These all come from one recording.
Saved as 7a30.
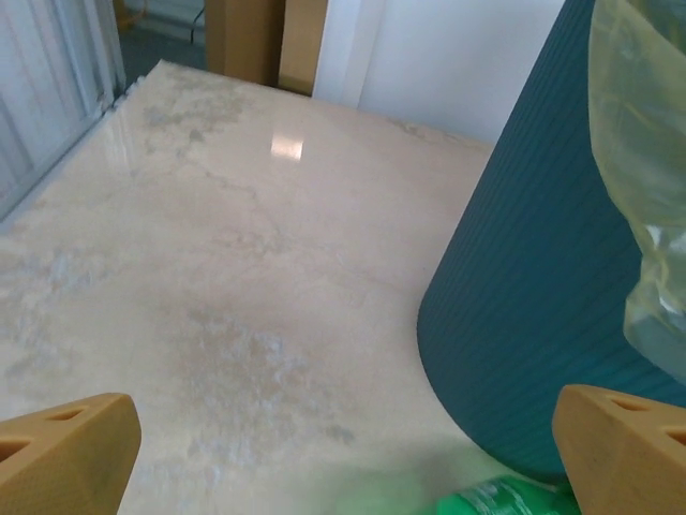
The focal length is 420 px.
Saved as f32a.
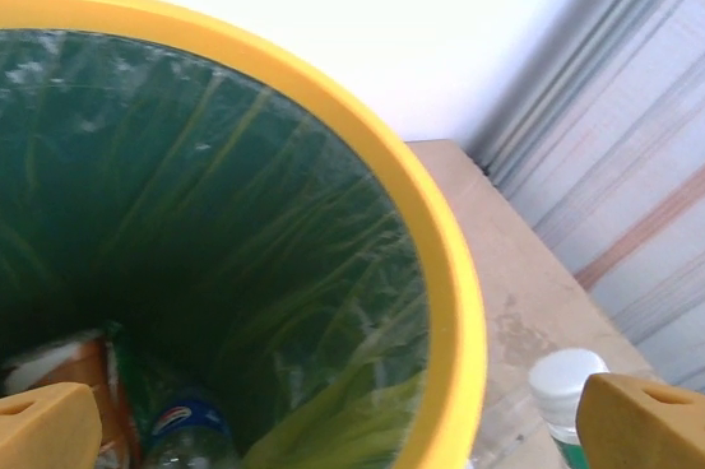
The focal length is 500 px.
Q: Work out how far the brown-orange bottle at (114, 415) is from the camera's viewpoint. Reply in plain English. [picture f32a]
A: The brown-orange bottle at (114, 415) sits about 11.3 in away.
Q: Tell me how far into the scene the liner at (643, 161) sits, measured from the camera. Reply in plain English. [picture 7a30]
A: I'd say 4.8 in.
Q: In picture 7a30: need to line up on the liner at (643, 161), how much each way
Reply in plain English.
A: 3.5 in right and 1.7 in up, then it's aligned.
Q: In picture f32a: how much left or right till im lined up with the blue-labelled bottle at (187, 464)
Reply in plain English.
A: Approximately 3.4 in left.
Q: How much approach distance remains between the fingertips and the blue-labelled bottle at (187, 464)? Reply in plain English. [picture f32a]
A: The blue-labelled bottle at (187, 464) is 5.2 in ahead.
